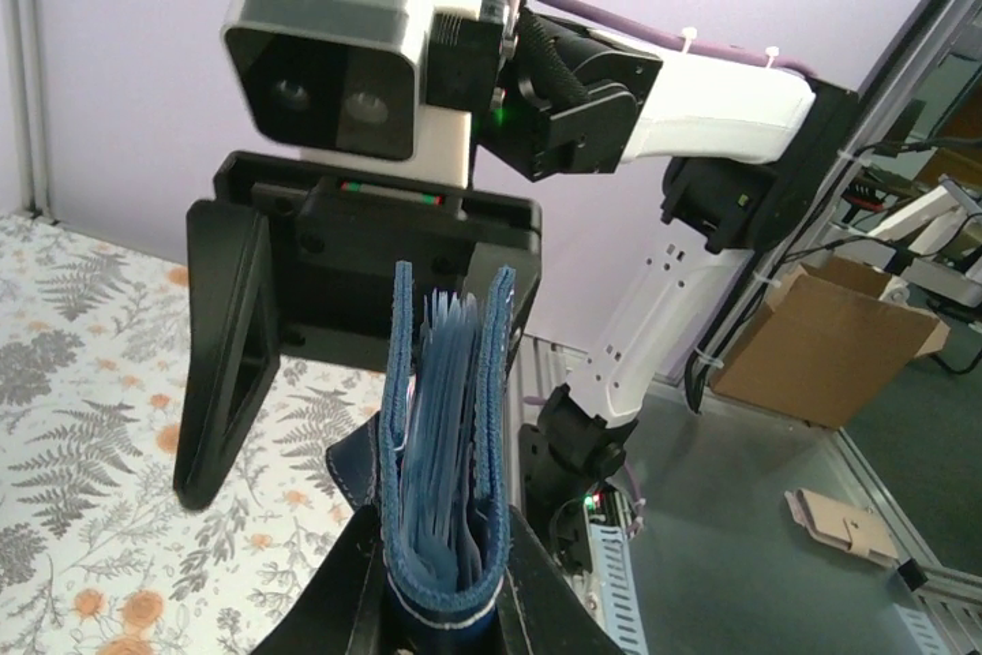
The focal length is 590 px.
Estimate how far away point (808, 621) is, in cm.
62.5
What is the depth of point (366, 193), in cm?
17.7
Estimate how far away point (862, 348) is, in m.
0.869
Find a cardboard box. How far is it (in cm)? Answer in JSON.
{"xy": [828, 341], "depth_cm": 86.5}
